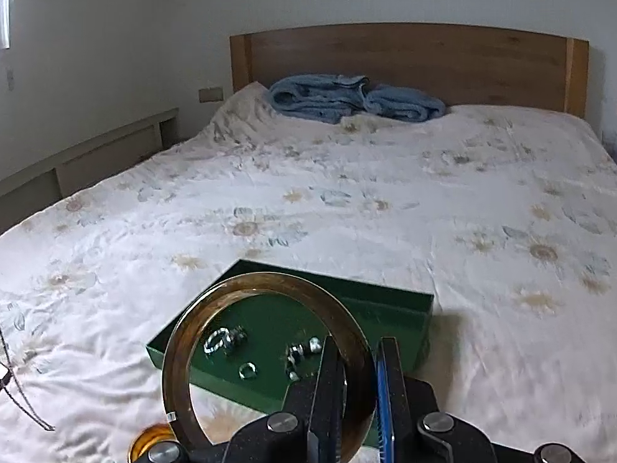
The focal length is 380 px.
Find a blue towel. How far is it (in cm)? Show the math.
Pixel: (394, 102)
Edge pixels: (364, 98), (445, 110)
Size in the image = √((445 - 364)² + (110 - 98)²) = 82 px
True size ≈ 34.0 cm
Depth = focal length × true size / size in the image = 380 × 34.0 / 82 = 157.6 cm
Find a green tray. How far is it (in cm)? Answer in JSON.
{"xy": [276, 322], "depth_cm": 49.5}
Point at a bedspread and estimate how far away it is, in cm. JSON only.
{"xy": [584, 324], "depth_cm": 45.4}
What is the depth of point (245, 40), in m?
1.773
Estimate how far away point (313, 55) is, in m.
1.767
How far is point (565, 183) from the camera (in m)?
0.968
